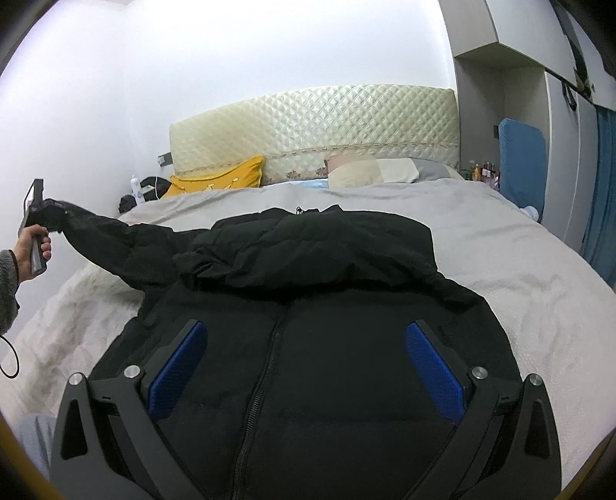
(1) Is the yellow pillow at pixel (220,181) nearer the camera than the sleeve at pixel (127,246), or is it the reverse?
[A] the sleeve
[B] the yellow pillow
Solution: A
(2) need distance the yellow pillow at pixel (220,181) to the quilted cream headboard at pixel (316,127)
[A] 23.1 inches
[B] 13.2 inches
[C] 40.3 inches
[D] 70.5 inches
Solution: A
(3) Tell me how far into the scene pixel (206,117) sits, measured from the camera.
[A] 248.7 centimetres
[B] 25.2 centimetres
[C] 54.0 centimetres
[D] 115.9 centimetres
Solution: D
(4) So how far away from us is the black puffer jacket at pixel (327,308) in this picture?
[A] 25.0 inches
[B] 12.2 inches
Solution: B
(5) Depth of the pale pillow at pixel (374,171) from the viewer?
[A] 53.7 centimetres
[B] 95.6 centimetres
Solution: B
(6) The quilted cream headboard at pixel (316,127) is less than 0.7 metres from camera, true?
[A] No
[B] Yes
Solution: A
